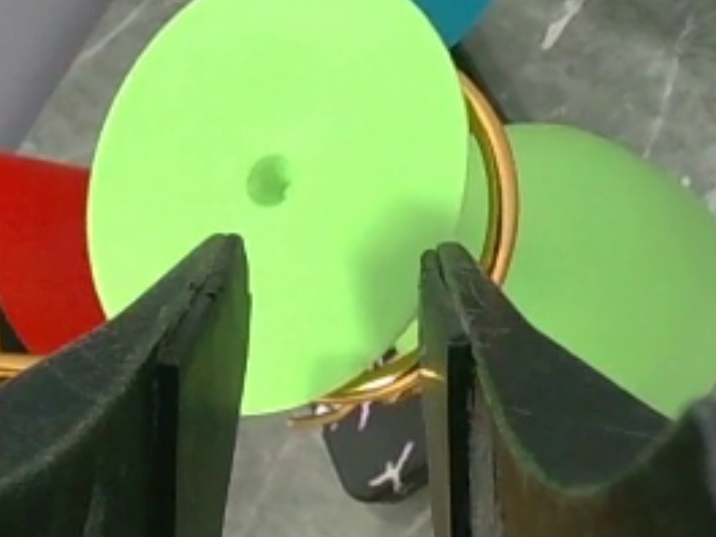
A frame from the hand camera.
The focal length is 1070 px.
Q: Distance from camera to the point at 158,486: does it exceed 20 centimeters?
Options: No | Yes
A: No
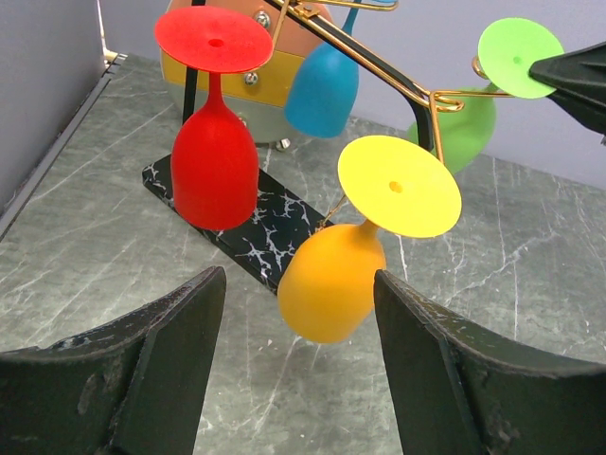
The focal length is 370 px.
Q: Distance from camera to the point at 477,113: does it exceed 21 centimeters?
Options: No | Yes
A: Yes
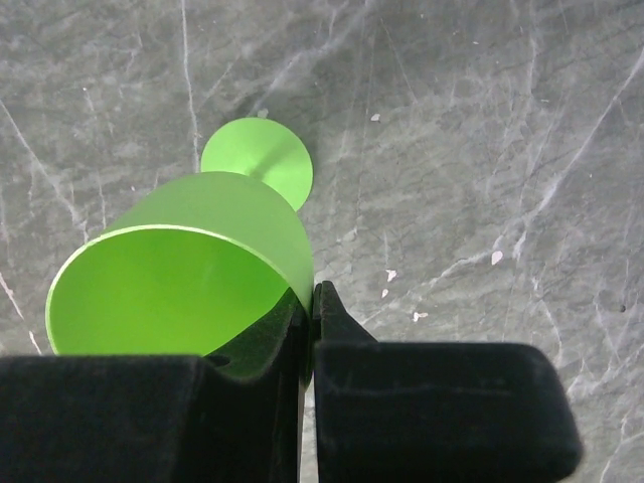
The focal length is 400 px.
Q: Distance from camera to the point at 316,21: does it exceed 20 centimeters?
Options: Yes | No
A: Yes
